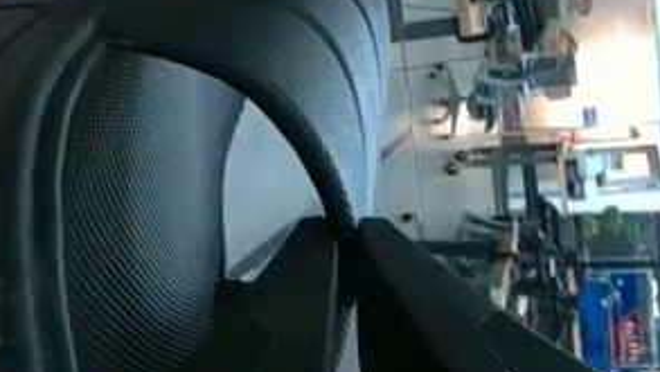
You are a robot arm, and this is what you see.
Please report the distance between the lens and the spot at x=607, y=111. Tell me briefly. Its depth is about 420 centimeters.
Please report the distance between the lens and the spot at x=589, y=120. Tell me briefly. Its depth is about 424 centimeters.
Please report the distance between the lens and the spot at x=629, y=138. Tell me briefly. Its depth is about 424 centimeters.
Please report the distance between the lens and the spot at x=510, y=19. Tell me briefly. Its depth is about 353 centimeters.
